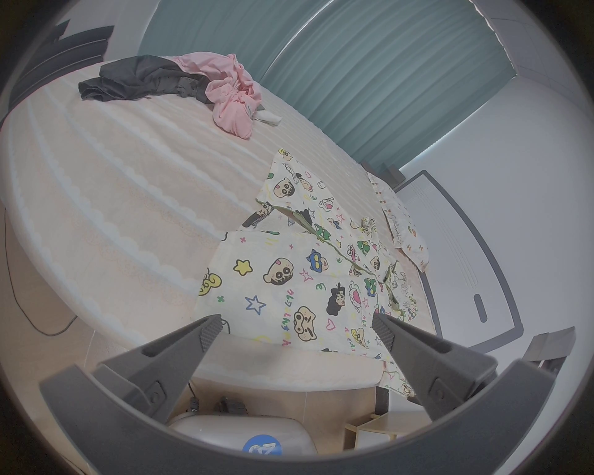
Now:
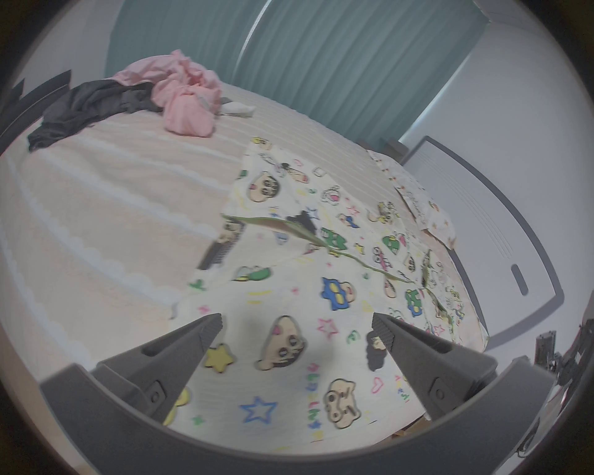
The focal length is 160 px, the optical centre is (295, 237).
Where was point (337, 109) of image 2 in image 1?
[349, 129]
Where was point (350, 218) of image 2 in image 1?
[337, 222]
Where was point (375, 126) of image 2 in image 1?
[380, 152]
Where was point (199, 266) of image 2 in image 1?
[242, 224]
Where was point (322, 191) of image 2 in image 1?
[321, 199]
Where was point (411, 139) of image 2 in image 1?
[410, 170]
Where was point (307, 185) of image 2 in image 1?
[311, 192]
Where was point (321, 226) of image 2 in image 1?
[315, 222]
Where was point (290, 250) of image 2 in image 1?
[293, 229]
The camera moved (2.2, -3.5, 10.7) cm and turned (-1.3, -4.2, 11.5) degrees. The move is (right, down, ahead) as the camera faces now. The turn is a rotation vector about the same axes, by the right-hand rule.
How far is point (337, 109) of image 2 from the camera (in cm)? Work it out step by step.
Same point in image 1: (349, 129)
Lens distortion: too large to triangulate
Estimated depth ≈ 115.2 cm
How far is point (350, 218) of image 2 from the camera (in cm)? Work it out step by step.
Same point in image 1: (337, 222)
Lens distortion: small
Without the rotation = (337, 222) rotated by (1.3, 4.2, -11.5) degrees = (346, 209)
Disparity in y = 209 − 218 = -9 px, too small to triangulate
Estimated depth ≈ 29.4 cm
